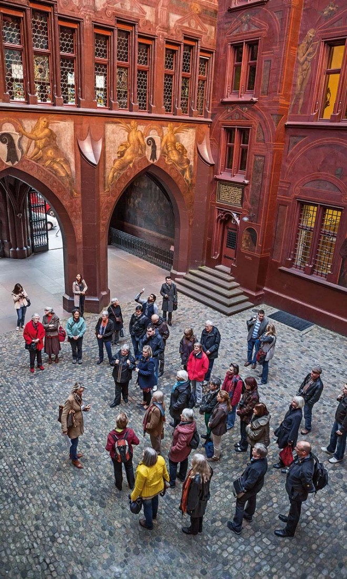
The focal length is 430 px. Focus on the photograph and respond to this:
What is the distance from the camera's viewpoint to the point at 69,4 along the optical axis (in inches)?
458

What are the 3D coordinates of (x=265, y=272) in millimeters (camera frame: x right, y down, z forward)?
(3337, -602, 15664)

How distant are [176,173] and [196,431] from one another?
436 inches

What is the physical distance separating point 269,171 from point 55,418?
10209 mm

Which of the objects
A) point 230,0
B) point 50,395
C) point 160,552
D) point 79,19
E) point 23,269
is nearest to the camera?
point 160,552

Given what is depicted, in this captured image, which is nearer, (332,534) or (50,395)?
(332,534)

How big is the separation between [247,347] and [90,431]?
16.5ft

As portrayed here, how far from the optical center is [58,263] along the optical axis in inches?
731

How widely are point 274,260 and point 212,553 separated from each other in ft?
35.1

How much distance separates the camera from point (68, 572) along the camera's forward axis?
5965 mm

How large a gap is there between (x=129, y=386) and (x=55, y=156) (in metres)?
7.03

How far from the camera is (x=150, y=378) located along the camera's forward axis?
9070 mm

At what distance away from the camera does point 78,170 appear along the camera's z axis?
13102 mm

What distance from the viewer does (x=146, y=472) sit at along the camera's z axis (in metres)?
5.86

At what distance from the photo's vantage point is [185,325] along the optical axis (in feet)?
45.4

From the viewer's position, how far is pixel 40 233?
2005 centimetres

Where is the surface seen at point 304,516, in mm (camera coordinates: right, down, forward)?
(2138, 3689, 7020)

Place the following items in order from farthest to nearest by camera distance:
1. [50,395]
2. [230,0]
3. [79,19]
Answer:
1. [230,0]
2. [79,19]
3. [50,395]

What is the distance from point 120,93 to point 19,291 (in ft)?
22.9

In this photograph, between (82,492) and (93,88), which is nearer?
(82,492)

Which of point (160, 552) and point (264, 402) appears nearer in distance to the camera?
point (160, 552)

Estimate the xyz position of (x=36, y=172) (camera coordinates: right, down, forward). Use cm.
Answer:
(-393, -336, 1237)

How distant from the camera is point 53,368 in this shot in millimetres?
10945
